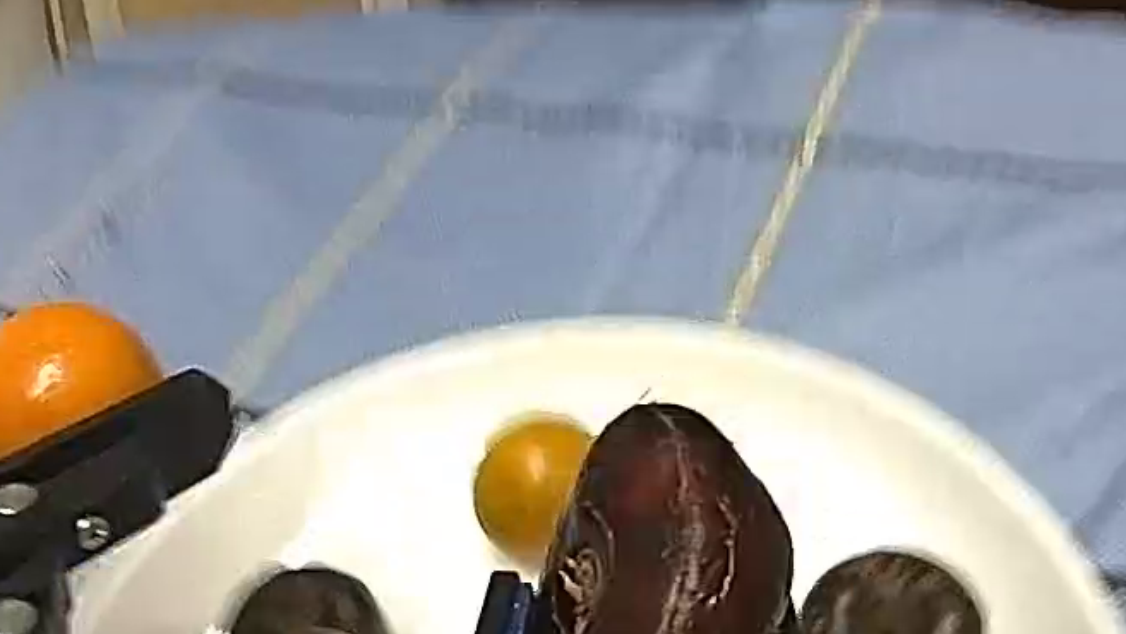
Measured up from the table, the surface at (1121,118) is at 0 centimetres.
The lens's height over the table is 24 centimetres.
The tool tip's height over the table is 12 centimetres.
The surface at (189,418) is 13 centimetres above the table.
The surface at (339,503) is 2 centimetres above the table.
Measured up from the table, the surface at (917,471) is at 3 centimetres.
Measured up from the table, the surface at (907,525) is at 2 centimetres.
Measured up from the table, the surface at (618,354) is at 3 centimetres.
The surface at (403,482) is 2 centimetres above the table.
